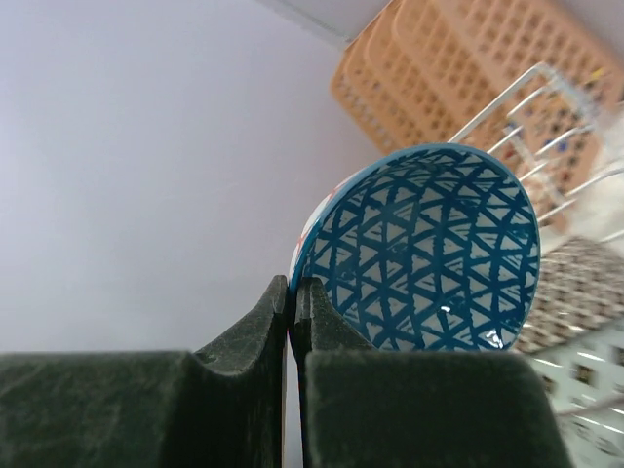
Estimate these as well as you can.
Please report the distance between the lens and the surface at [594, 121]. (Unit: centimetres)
approximately 44.5 centimetres
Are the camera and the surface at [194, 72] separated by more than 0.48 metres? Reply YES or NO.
YES
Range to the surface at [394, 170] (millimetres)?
approximately 165 millimetres
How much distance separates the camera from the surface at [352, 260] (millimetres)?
approximately 179 millimetres
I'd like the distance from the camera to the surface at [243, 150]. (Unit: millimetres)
approximately 651 millimetres
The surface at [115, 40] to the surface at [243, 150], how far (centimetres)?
approximately 25.4 centimetres
